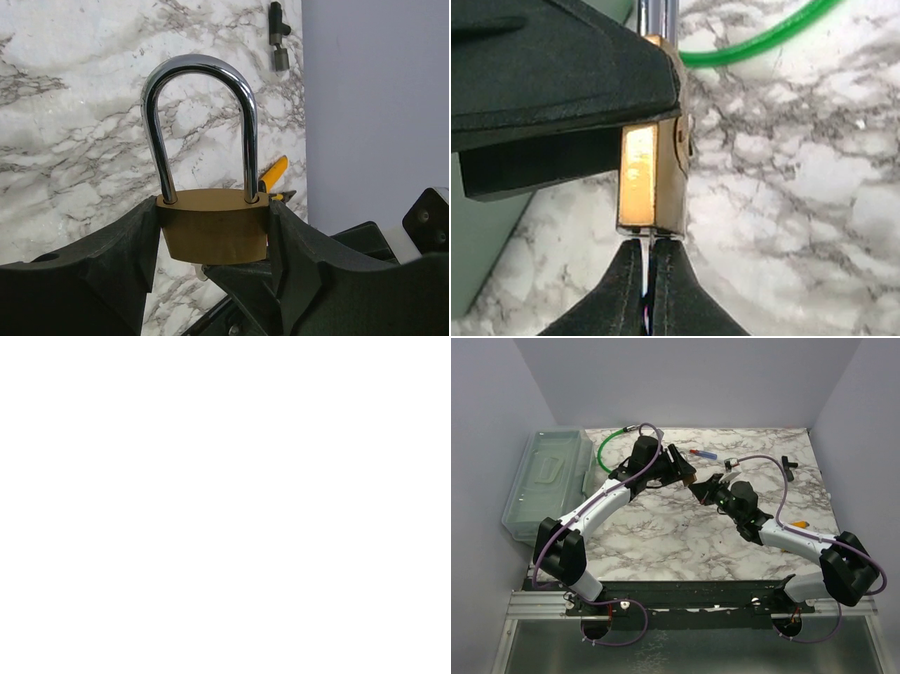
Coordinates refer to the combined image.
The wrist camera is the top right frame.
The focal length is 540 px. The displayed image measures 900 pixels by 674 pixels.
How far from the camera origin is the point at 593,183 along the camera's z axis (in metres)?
0.512

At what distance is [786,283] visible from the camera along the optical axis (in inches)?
13.45

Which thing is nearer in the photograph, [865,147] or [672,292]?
[672,292]

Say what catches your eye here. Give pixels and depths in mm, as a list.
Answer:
- key (643, 297): 105 mm

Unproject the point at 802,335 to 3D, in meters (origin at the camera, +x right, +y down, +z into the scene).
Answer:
(0.077, 0.101, 0.320)

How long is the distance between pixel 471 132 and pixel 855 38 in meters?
0.349

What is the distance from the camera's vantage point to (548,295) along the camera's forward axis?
477 millimetres

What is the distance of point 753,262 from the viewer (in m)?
0.364

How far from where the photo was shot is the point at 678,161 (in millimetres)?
132

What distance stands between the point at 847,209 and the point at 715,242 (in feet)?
0.324

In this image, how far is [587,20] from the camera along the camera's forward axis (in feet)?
0.383

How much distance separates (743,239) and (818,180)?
0.215 ft

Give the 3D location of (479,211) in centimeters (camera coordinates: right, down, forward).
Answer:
(-18.7, 4.2, 51.2)

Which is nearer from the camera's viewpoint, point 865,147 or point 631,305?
point 631,305

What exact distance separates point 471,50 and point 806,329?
26.8 cm

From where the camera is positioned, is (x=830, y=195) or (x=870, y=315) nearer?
(x=870, y=315)

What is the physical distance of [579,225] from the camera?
495 mm

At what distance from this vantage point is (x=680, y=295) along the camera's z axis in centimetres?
10.1
